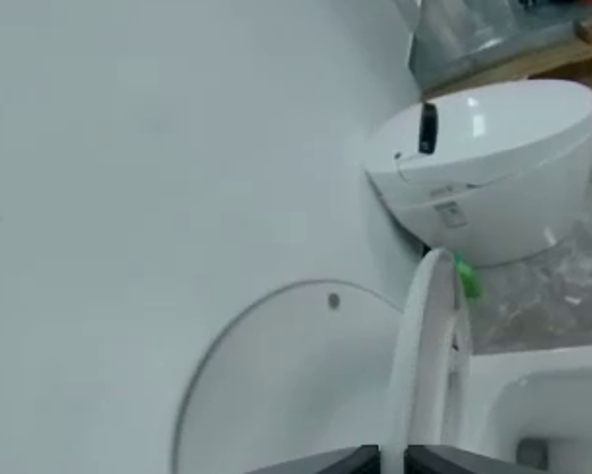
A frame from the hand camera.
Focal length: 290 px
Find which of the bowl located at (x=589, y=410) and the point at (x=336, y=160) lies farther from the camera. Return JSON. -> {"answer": "point at (x=336, y=160)"}
